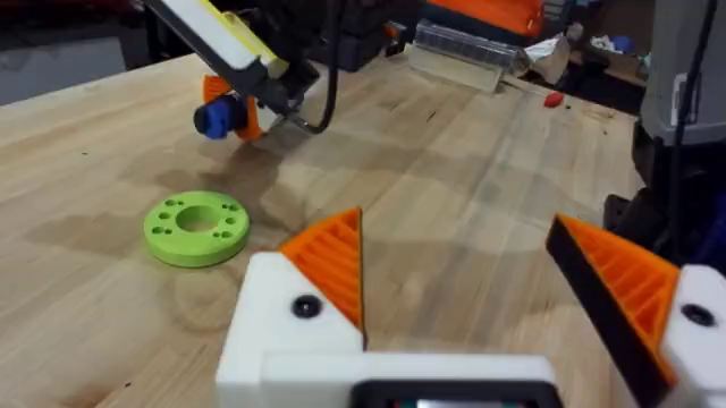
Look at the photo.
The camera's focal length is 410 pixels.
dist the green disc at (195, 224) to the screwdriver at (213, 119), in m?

That's roughly 0.129 m.

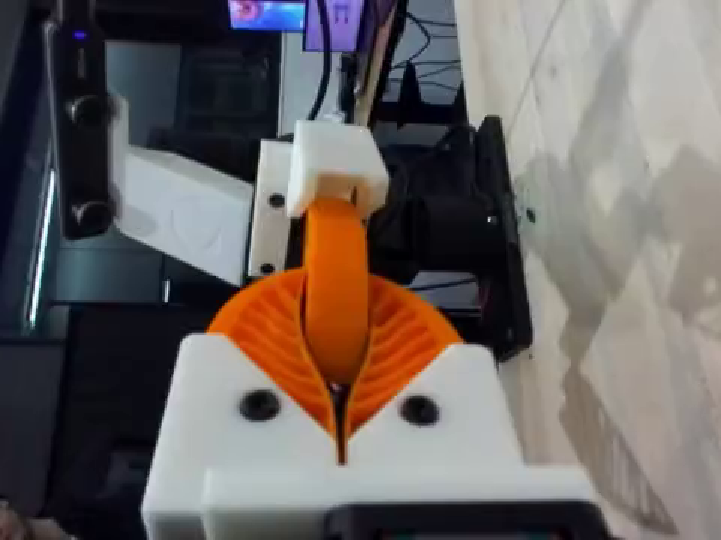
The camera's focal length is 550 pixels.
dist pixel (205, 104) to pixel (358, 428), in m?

That's roughly 2.600 m.

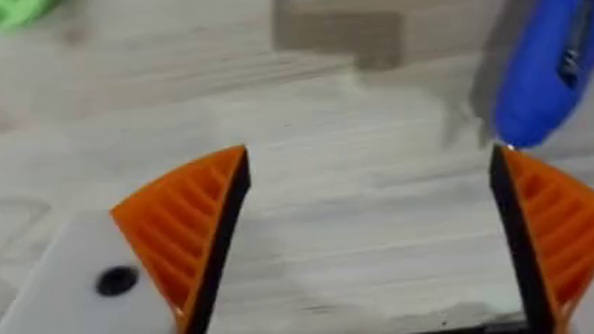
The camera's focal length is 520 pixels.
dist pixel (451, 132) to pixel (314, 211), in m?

That's roughly 0.117 m.

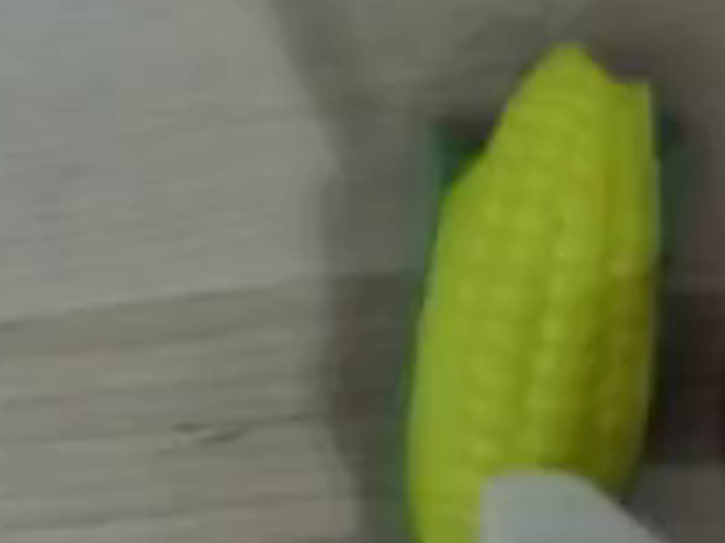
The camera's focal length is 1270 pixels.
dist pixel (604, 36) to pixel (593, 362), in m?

That's roughly 0.045 m.

